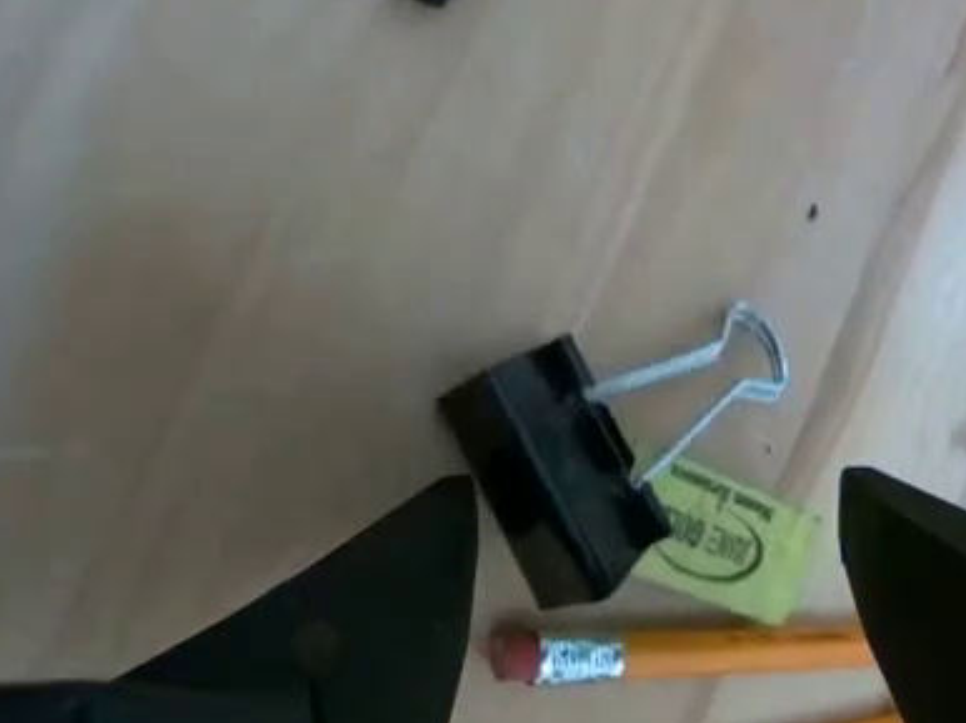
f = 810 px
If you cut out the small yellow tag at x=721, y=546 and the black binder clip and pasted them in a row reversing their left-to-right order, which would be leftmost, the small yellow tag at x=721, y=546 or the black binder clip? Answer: The small yellow tag.
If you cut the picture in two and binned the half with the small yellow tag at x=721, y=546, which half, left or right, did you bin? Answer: Right.
